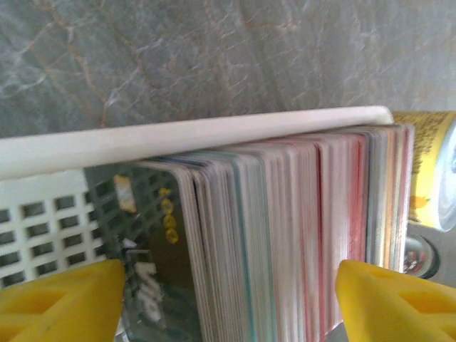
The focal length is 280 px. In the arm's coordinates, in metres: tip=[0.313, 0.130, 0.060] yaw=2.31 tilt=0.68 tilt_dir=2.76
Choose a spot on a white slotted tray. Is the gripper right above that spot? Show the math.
White slotted tray: pixel (179, 142)
Going straight down, the gripper lands at: (231, 273)
Offset right in the picture ≈ -0.014 m
Offset up in the picture ≈ 0.044 m
Picture right, in the arm's axes = (cos(yaw), sin(yaw)) = (cos(2.31), sin(2.31)) = (-0.674, 0.739)
Picture up, in the arm's axes = (-sin(yaw), cos(yaw)) = (-0.739, -0.674)
Move = offset right · picture right + offset up · picture up = -0.014 · (-0.674, 0.739) + 0.044 · (-0.739, -0.674) = (-0.023, -0.040) m
Goal = tip + move = (0.313, 0.130) + (-0.023, -0.040) = (0.290, 0.090) m
Length of the move = √((-0.023)² + (-0.040)²) = 0.046 m
Lined up (within 0.02 m)? 0.046 ≥ 0.02, so no
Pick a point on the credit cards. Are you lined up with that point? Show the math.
Credit cards: pixel (285, 236)
Going straight down, the gripper lands at: (231, 273)
Offset right in the picture ≈ 0.013 m
Offset up in the picture ≈ 0.014 m
Picture right, in the arm's axes = (cos(yaw), sin(yaw)) = (cos(2.31), sin(2.31)) = (-0.674, 0.739)
Picture up, in the arm's axes = (-sin(yaw), cos(yaw)) = (-0.739, -0.674)
Move = offset right · picture right + offset up · picture up = 0.013 · (-0.674, 0.739) + 0.014 · (-0.739, -0.674) = (-0.019, 0.000) m
Goal = tip + move = (0.313, 0.130) + (-0.019, 0.000) = (0.294, 0.130) m
Length of the move = √((-0.019)² + 0.000²) = 0.019 m
Lined up (within 0.02 m)? 0.019 < 0.02, so yes
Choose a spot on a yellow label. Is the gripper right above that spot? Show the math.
Yellow label: pixel (427, 164)
Going straight down, the gripper lands at: (231, 273)
Offset right in the picture ≈ 0.126 m
Offset up in the picture ≈ 0.027 m
Picture right, in the arm's axes = (cos(yaw), sin(yaw)) = (cos(2.31), sin(2.31)) = (-0.674, 0.739)
Picture up, in the arm's axes = (-sin(yaw), cos(yaw)) = (-0.739, -0.674)
Move = offset right · picture right + offset up · picture up = 0.126 · (-0.674, 0.739) + 0.027 · (-0.739, -0.674) = (-0.105, 0.075) m
Goal = tip + move = (0.313, 0.130) + (-0.105, 0.075) = (0.208, 0.205) m
Length of the move = √((-0.105)² + 0.075²) = 0.129 m
Lined up (within 0.02 m)? 0.129 ≥ 0.02, so no
